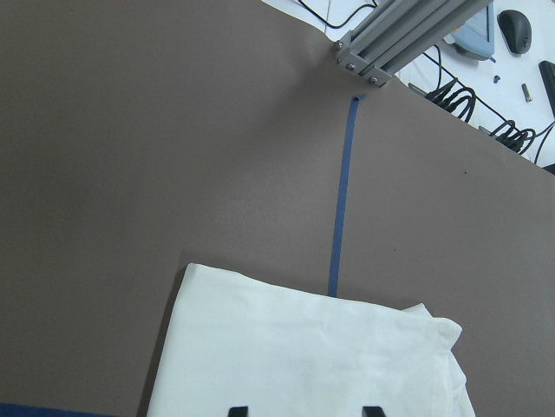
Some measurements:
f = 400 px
i need the depth for the surface at (525, 53)
Answer in a sentence. Answer: The estimated depth of the surface at (525, 53) from the camera is 93.3 cm.
How far back is the surface at (502, 139) relative to the surface at (358, 218), as seen by the camera? Answer in a sentence. Answer: The depth of the surface at (502, 139) exceeds that of the surface at (358, 218) by 27.7 cm.
Estimate depth: the surface at (165, 402). Answer in a sentence. Answer: Relative to the camera, the surface at (165, 402) sits at a depth of 27.6 cm.
Tell me how far into the scene the surface at (367, 248) sits, measured from the camera. Answer in a sentence. Answer: Measured from the camera, the surface at (367, 248) is 40.5 cm away.
Estimate depth: the surface at (446, 320). Answer in a sentence. Answer: The depth of the surface at (446, 320) is 42.6 cm.
How far back from the lens is the surface at (278, 110)? Answer in a sentence. Answer: Judging by eye, the surface at (278, 110) is 39.6 cm from the camera.
What's the distance between the surface at (525, 53) and the surface at (278, 110)? Answer in a sentence. Answer: The vector from the surface at (525, 53) to the surface at (278, 110) has a length of 83.0 cm.
